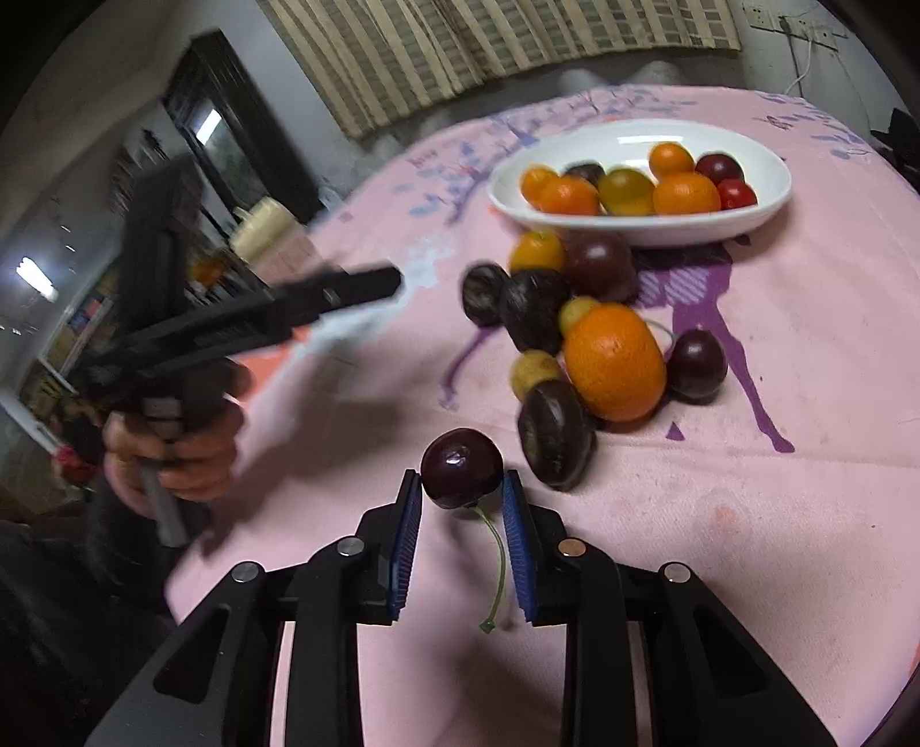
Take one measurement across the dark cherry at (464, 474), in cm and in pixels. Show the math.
Physical size ≈ 2.5 cm
Opposite edges: (438, 437), (481, 497)
Size in pixels = √((481 − 438)² + (497 − 437)²) = 74 px
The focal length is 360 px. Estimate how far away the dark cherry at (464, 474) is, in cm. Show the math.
Distance from the camera = focal length × physical size / size in pixels = 360 × 2.5 / 74 = 12.2 cm
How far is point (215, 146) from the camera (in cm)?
109.6
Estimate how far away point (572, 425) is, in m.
0.12
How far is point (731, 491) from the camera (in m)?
0.10
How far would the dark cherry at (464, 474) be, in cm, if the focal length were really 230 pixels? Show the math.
Distance from the camera = focal length × physical size / size in pixels = 230 × 2.5 / 74 = 7.8 cm
